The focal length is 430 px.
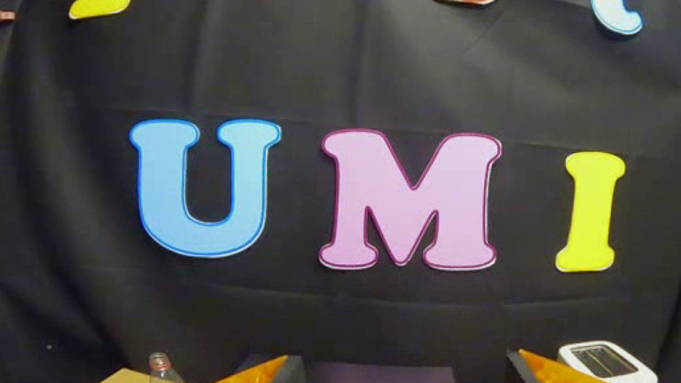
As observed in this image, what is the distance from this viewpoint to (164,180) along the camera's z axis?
2.708ft

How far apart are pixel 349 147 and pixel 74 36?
2.486 ft

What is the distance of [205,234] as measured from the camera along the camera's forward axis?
2.707 ft

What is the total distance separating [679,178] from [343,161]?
786mm

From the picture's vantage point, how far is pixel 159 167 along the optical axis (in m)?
0.82

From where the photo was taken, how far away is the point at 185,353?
2.736 ft

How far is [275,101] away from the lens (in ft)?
2.66

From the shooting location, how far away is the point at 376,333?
81.0 centimetres

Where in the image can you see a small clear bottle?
[161,377]

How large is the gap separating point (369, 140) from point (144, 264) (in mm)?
561

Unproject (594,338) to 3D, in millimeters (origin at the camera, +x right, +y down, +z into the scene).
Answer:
(557, 403, 789)

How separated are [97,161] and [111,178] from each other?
0.197 ft

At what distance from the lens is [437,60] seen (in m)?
0.79

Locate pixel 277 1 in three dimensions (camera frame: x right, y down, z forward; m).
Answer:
(-0.147, -0.448, 0.803)

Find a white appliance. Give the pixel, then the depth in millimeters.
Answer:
(607, 366), 587 millimeters

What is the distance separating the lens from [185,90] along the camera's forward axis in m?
0.81
